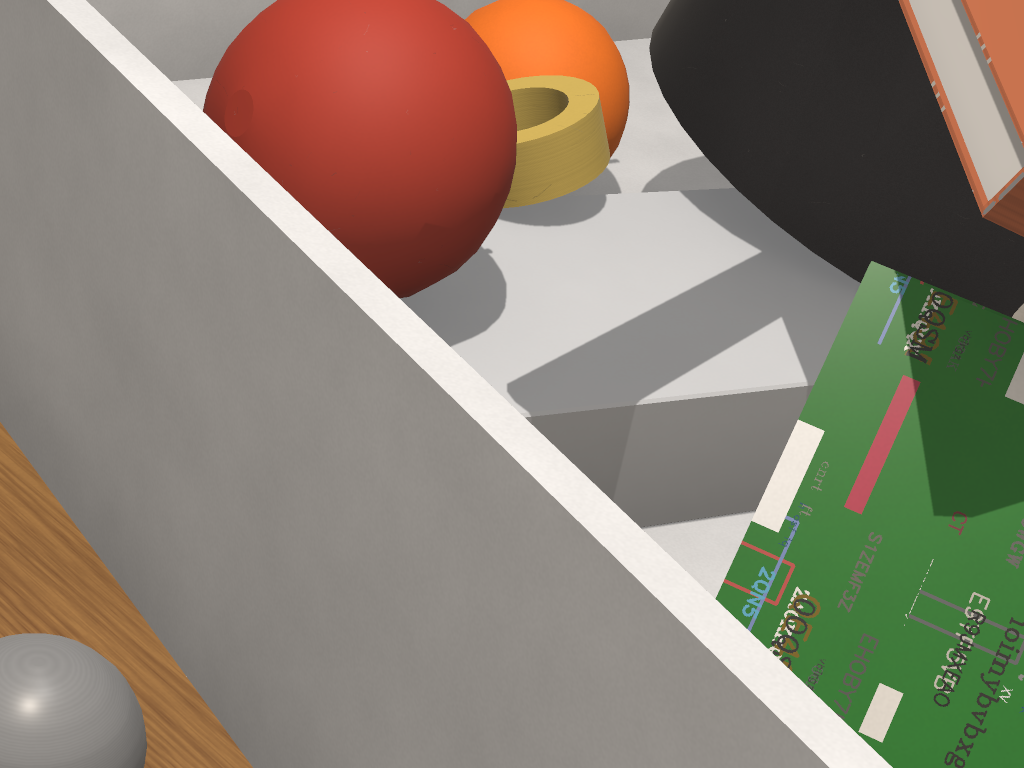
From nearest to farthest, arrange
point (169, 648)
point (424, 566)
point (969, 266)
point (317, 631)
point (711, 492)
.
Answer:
point (424, 566) → point (317, 631) → point (169, 648) → point (711, 492) → point (969, 266)

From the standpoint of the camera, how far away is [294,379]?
362mm

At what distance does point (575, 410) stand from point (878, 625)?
0.361ft

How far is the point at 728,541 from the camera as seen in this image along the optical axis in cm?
50.5

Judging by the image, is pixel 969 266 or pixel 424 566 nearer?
pixel 424 566

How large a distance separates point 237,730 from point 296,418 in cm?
8.3

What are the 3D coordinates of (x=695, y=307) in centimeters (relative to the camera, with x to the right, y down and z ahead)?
(5.0, -2.1, 52.2)

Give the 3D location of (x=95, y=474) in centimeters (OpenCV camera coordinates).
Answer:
(-9.8, 2.1, 44.7)

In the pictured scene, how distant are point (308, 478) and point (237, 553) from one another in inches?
1.53

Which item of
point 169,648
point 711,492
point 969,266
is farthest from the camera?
point 969,266

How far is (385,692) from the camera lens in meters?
0.354

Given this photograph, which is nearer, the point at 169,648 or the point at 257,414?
the point at 257,414

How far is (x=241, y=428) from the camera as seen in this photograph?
1.255 ft

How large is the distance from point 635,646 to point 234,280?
12.7cm

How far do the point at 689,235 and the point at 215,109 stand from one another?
161mm

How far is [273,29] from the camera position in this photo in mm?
449

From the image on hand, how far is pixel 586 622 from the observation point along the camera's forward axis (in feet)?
0.982

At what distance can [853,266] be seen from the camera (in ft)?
1.785

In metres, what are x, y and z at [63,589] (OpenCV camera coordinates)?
(-0.104, 0.048, 0.441)

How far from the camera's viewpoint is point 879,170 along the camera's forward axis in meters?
0.528

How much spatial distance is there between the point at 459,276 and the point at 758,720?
0.256m

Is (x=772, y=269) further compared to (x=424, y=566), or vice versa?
(x=772, y=269)

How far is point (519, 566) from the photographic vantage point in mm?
312
